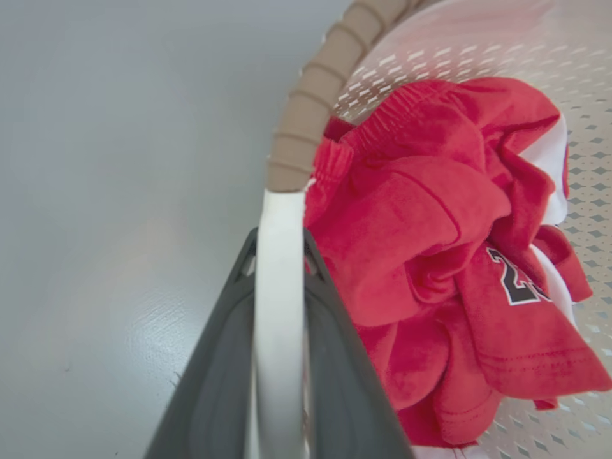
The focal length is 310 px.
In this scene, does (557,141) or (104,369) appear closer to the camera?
(557,141)

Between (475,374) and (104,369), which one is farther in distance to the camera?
(104,369)

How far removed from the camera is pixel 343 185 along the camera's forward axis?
134 mm

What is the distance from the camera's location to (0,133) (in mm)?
161

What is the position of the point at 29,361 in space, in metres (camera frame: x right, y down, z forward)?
(-0.190, 0.092, 0.190)

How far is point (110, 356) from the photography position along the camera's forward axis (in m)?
0.206

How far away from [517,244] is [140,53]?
23.0 cm

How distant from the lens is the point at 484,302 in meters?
0.144

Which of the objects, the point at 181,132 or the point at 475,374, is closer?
the point at 475,374

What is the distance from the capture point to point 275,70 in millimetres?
201

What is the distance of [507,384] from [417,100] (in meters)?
0.126

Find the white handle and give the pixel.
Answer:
(278, 299)

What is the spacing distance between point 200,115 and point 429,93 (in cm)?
13.5

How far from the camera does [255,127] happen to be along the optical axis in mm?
205

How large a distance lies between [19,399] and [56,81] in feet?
0.717

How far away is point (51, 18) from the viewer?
0.517 feet

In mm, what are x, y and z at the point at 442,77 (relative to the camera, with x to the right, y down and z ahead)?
(64, -72, 151)

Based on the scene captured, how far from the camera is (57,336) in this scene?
19.3 cm
